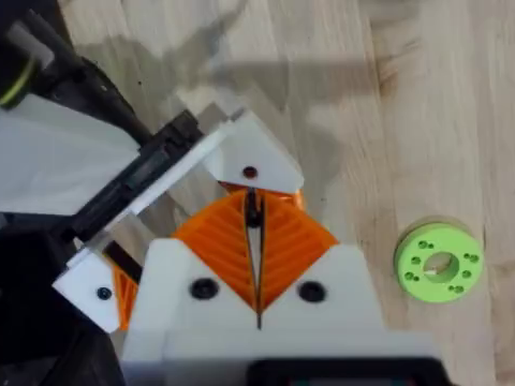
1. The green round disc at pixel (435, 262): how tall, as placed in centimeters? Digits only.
2.2
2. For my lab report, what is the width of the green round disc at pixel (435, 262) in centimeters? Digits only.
9.2
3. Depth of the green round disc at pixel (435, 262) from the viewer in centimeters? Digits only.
43.6
